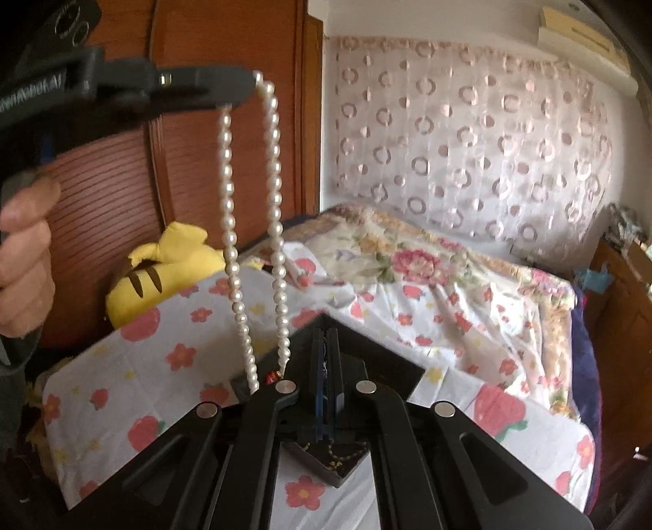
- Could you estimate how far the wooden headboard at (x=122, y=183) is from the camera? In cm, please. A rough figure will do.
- 55 cm
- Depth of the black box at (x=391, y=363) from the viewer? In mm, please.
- 225 mm
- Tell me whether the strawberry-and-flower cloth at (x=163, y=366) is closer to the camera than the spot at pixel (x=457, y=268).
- yes
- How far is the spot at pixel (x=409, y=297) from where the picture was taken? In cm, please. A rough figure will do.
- 79 cm
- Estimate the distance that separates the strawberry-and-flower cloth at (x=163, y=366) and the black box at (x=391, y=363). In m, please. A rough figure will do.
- 0.27 m
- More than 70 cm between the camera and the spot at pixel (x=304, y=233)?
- yes
